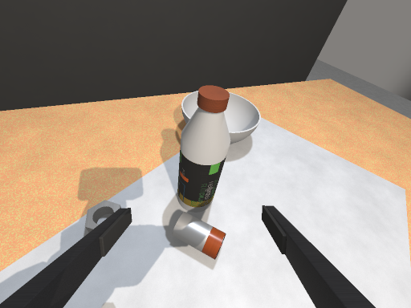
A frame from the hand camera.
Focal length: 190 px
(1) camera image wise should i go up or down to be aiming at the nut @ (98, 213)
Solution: down
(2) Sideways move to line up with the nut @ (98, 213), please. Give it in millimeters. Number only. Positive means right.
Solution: -135
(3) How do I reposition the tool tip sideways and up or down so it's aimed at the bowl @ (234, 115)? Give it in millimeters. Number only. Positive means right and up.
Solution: [75, 96]
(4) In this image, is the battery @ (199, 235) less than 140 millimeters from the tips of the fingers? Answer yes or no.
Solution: yes
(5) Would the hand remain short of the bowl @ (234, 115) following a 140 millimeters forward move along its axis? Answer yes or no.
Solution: yes
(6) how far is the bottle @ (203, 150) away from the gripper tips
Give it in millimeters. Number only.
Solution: 67
